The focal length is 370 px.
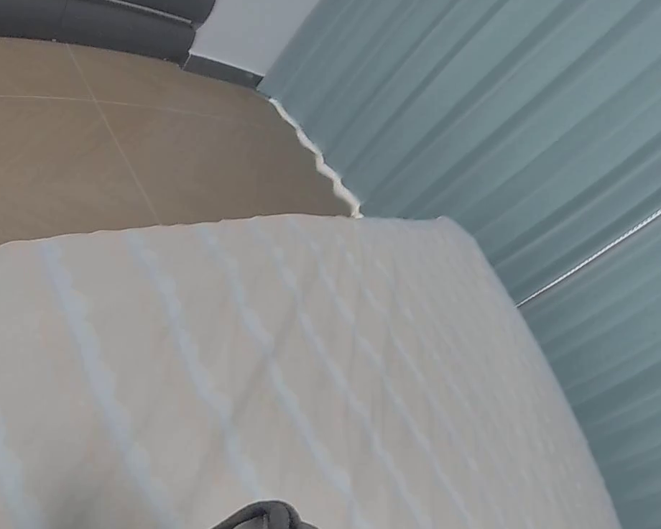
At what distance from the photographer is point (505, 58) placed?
52.81 inches

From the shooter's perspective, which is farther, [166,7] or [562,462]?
[166,7]

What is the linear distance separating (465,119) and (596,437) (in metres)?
1.367

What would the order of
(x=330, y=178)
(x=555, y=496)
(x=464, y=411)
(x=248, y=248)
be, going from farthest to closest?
(x=330, y=178) → (x=555, y=496) → (x=464, y=411) → (x=248, y=248)

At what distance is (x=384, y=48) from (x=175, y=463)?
179.6 centimetres

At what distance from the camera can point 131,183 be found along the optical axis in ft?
3.130

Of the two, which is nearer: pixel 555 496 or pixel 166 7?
pixel 555 496

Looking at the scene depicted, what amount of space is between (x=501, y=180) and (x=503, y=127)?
0.202 m

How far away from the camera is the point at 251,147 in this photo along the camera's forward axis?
1.530 m

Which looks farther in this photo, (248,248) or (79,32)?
(79,32)

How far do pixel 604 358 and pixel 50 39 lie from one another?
236.4 centimetres

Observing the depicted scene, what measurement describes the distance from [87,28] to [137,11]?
0.222m

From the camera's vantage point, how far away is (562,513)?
59.9 cm

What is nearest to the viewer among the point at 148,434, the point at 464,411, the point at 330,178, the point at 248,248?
the point at 148,434

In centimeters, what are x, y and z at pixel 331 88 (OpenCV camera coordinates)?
(2.1, -84.7, 176.5)

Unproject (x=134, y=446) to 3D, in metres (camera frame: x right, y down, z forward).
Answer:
(-0.124, 0.114, 0.197)

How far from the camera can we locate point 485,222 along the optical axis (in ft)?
4.834

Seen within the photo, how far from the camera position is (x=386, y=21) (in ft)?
5.111

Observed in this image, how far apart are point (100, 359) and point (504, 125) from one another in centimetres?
155.9

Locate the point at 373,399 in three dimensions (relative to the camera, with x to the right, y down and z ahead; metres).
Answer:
(0.049, 0.145, 0.391)

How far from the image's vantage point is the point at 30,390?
0.558ft

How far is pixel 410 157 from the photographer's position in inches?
63.61

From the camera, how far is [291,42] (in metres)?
1.829
